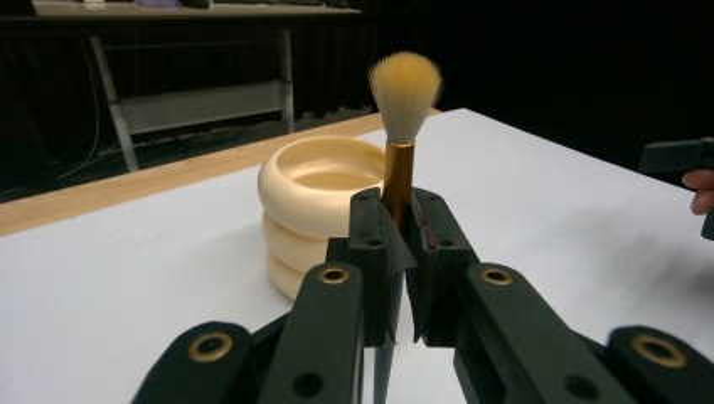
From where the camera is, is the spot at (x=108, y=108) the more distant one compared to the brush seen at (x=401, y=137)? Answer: yes
